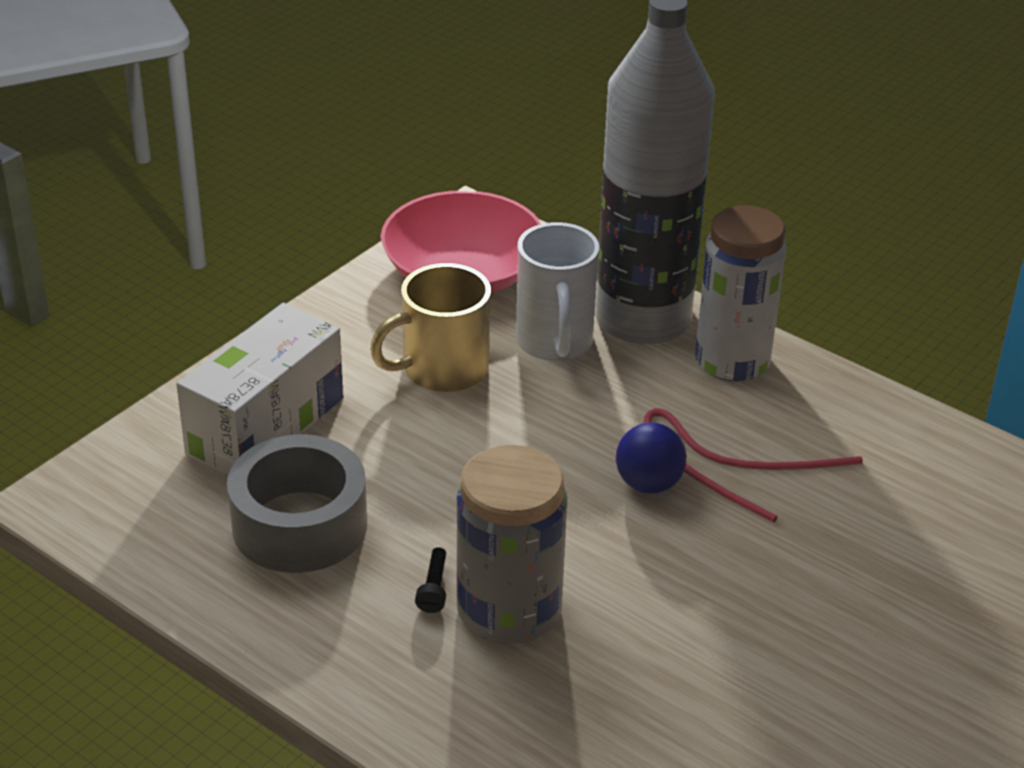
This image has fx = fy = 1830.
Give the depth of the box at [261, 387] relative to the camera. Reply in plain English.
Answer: Roughly 1.45 m from the viewpoint.
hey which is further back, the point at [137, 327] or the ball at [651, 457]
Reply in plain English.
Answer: the point at [137, 327]
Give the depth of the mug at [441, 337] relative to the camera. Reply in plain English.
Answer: I'd estimate 1.53 m.
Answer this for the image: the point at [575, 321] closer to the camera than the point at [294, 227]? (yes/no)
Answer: yes
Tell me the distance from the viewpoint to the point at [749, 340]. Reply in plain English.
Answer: The camera is 1.55 m from the point at [749, 340].
